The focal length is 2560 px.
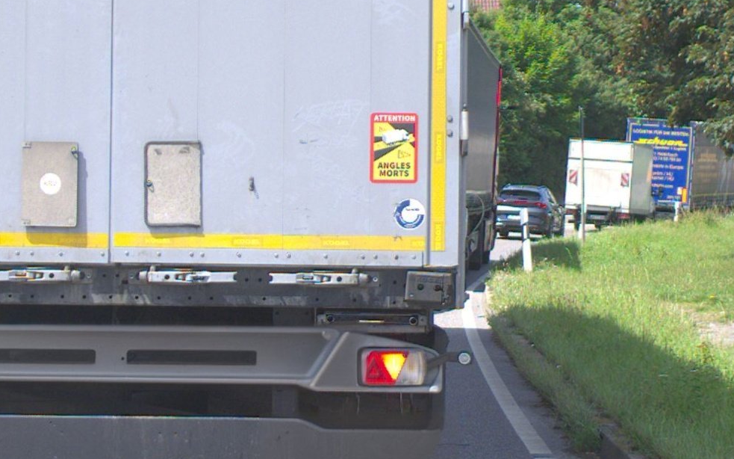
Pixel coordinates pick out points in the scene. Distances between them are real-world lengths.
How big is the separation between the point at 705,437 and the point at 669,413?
147 cm

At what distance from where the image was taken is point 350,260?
9119mm

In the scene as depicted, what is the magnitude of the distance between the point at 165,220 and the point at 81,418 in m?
1.17

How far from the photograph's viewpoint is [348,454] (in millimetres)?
9263

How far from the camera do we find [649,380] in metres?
16.1

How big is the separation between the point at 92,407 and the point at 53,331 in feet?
5.30

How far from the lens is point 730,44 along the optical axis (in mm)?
38014

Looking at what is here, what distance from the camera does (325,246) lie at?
29.9 ft

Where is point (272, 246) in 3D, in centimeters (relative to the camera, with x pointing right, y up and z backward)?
(-34, -6, -912)

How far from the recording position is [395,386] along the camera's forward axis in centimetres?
928

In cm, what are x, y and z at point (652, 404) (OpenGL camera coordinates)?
(157, -95, -1415)

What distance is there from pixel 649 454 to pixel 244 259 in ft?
13.4

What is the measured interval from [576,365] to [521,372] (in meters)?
1.64

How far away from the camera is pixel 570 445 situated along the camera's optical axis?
14.5 metres

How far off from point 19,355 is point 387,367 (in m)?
1.36

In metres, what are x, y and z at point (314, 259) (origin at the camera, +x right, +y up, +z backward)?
(-0.19, -0.11, -9.12)

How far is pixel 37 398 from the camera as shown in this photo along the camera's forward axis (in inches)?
370

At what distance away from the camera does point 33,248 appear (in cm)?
915
